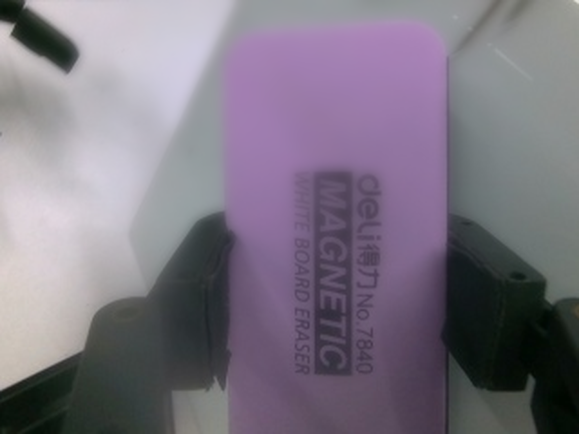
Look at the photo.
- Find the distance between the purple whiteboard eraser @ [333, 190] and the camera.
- ~0.09 m
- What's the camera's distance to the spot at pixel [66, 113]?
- ~0.31 m
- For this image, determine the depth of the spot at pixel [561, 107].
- ~0.10 m
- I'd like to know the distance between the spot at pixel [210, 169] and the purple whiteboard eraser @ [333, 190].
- ~0.10 m
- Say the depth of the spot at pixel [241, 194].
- ~0.09 m
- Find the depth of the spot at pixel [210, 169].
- ~0.18 m
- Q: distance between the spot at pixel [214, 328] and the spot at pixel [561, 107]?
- ~0.10 m
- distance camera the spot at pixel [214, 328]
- ~0.07 m
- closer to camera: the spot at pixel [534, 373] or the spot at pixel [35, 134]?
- the spot at pixel [534, 373]
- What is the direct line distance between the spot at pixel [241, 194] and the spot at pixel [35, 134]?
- ~0.27 m
